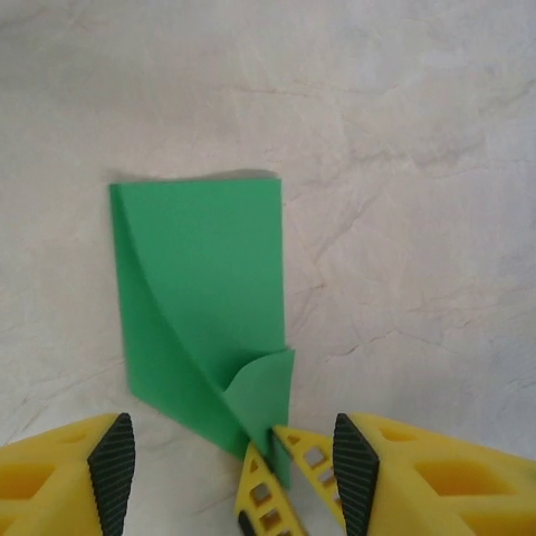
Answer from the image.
How much further along its pointing direction must the tool tip go to reach the level of the green paper located at 199,242? Use centimeters.
13.5
which way to nudge the arm for the green paper located at 199,242, left or right
left
